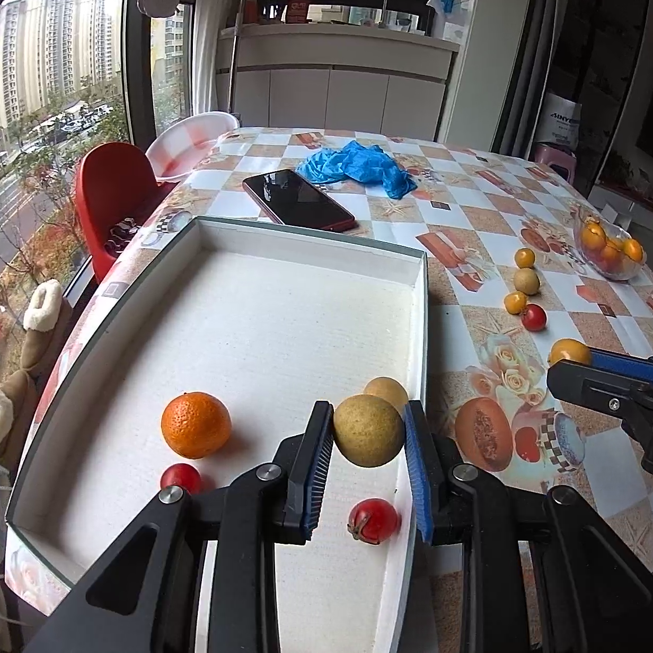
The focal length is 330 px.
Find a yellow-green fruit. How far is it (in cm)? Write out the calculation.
Position in the image: (366, 424)
Endpoints: (368, 394), (368, 467)
Size in the image = 467 − 394 = 73 px
Real size ≈ 2.5 cm
Depth = focal length × real size ÷ size in the image = 330 × 2.5 ÷ 73 = 11.3 cm
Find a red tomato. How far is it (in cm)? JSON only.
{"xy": [372, 520], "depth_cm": 13.1}
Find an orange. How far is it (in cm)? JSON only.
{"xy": [195, 422], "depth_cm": 13.4}
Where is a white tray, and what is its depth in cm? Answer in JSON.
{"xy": [269, 319], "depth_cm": 23.1}
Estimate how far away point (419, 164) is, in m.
0.504
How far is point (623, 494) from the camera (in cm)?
16.3
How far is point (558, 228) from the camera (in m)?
0.427
